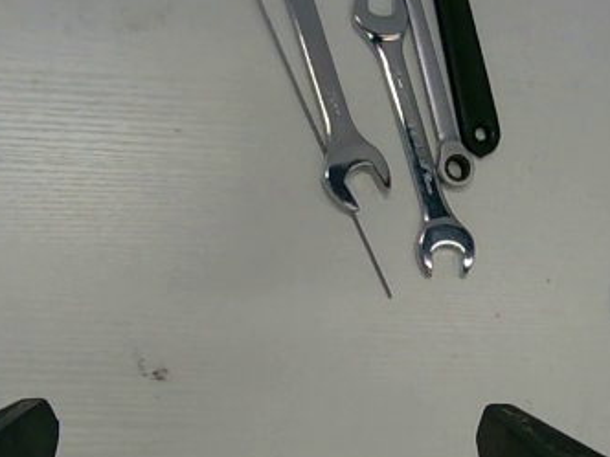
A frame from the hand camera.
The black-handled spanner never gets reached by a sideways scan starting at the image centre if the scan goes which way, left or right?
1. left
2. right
1

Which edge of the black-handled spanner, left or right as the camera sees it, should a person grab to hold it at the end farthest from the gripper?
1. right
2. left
1

